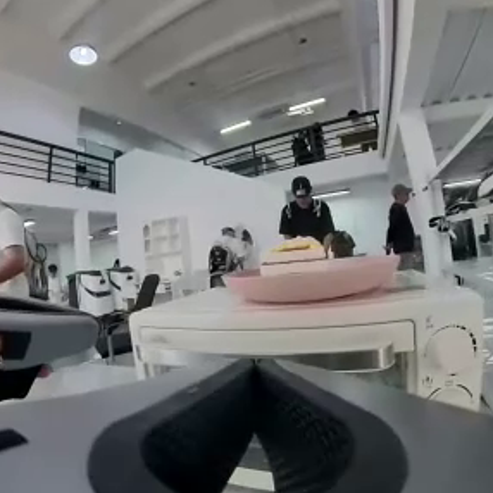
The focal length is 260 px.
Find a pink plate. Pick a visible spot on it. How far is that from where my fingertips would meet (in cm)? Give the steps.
Where the fingertips would meet: at (244, 353), depth ≈ 10.7 cm
Pink plate: at (352, 276), depth ≈ 25.6 cm
Forward = object depth - fingertip depth = 25.6 - 10.7 = 14.9 cm
Right of the fingertips ≈ 10.1 cm
Down from the fingertips ≈ -0.6 cm
Straight-line distance = √(forward² + right² + down²) = √(14.9² + 10.1² + (-0.6)²) = 18.0 cm
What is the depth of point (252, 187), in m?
4.199
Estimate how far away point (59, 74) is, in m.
4.229
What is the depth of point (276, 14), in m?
4.443
